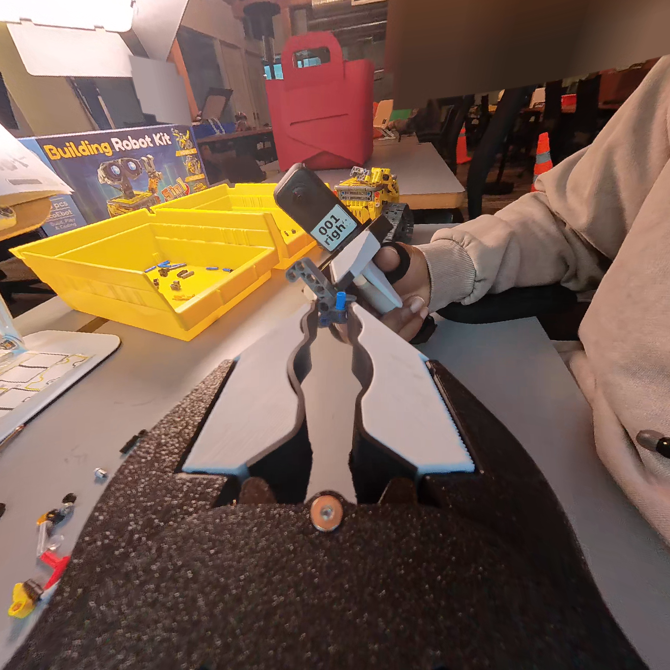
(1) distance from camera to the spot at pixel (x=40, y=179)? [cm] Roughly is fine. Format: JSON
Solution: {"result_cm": 30}
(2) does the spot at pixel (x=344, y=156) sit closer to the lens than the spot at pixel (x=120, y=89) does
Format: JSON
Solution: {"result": false}
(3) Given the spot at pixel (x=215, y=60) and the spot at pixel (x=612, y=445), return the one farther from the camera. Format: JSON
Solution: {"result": "spot at pixel (x=215, y=60)"}
